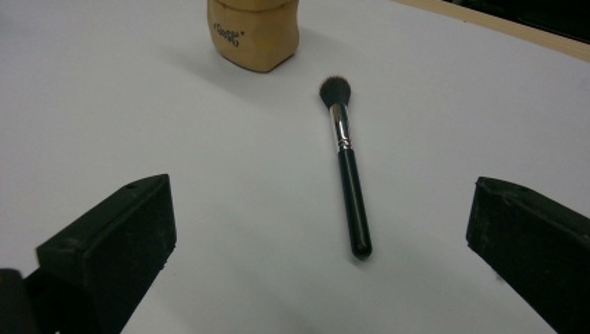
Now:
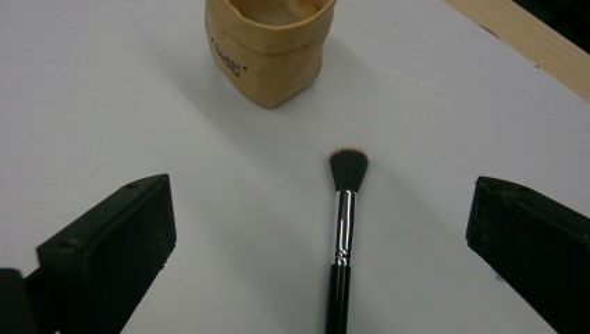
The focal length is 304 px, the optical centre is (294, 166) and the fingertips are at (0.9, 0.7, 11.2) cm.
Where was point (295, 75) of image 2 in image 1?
[281, 36]
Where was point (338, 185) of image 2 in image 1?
[330, 104]
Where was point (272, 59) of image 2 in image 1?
[261, 16]
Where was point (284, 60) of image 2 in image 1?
[270, 18]
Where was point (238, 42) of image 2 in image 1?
[235, 9]
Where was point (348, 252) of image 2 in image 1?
[349, 142]
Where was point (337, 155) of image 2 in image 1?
[324, 85]
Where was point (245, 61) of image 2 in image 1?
[242, 26]
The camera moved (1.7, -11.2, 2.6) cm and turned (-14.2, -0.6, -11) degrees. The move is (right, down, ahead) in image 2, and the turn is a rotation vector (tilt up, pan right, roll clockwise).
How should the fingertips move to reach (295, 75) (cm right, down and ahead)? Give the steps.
Same point in image 1: (281, 36)
Lens distortion: small
Corrected for the turn = (281, 36) rotated by (14.2, 0.6, 11) degrees = (319, -65)
Parallax in y = -65 - 75 = -140 px
Pixels from centre = -65 - 166 = -231 px
Depth = (focal length × move down - pixels from centre × move ahead) / parallax = (304 × (-11.2) - (-231) × 2.6) / (-140) = (-3404.8 - (-600.6)) / (-140) = -2804.2 / (-140) = 20.0 cm
Right of the camera = (x - centre x) × depth / focal length = (295 - 294) × 20.0 / 304 = 0.1 cm
Down from the camera = (y - centre y) × depth / focal length = (75 - 166) × 20.0 / 304 = -6.0 cm
From the fingertips = (right, down, depth) - fingertips = (0.1, -6.0, 20.0) - (0.9, 0.7, 11.2) = (-0.8, -6.7, 8.8) cm
Between the fingers? no
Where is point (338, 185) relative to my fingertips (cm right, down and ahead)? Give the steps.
Same point in image 1: (330, 104)
Lens distortion: small
Corrected for the turn = (330, 104) rotated by (14.2, 0.6, 11) degrees = (356, 29)
Parallax in y = 29 - 185 = -156 px
Pixels from centre = 29 - 166 = -137 px
Depth = (focal length × move down - pixels from centre × move ahead) / parallax = (304 × (-11.2) - (-137) × 2.6) / (-156) = (-3404.8 - (-356.2)) / (-156) = -3048.6 / (-156) = 19.5 cm
Right of the camera = (x - centre x) × depth / focal length = (338 - 294) × 19.5 / 304 = 2.8 cm
Down from the camera = (y - centre y) × depth / focal length = (185 - 166) × 19.5 / 304 = 1.2 cm
From the fingertips = (right, down, depth) - fingertips = (2.8, 1.2, 19.5) - (0.9, 0.7, 11.2) = (1.9, 0.5, 8.3) cm
Between the fingers? no
